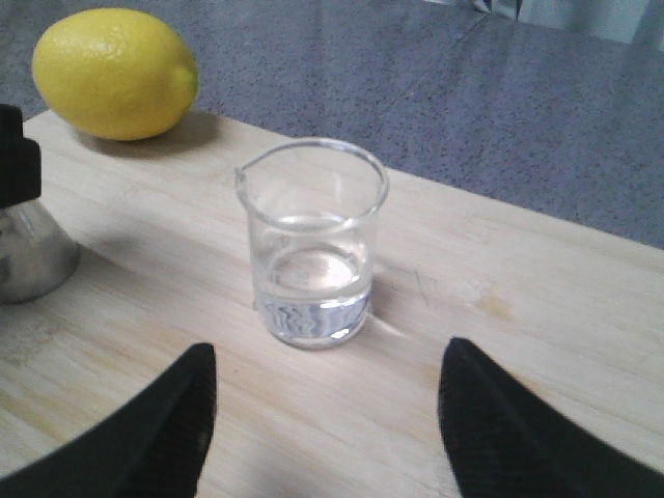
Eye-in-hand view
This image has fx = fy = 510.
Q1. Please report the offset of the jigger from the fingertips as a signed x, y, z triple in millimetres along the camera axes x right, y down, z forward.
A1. (-117, -26, 82)

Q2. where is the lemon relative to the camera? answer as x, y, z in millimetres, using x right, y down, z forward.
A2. (-105, -80, 244)

